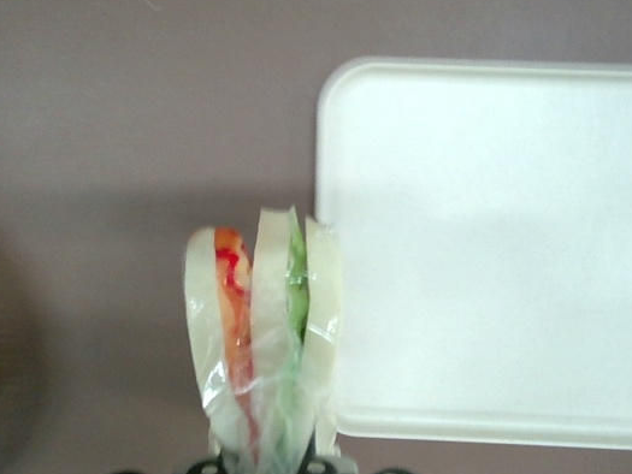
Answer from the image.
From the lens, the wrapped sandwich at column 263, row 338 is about 14.1 cm away.
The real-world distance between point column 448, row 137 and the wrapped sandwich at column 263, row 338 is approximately 22.5 cm.
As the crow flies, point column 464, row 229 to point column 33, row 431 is 37.6 cm.
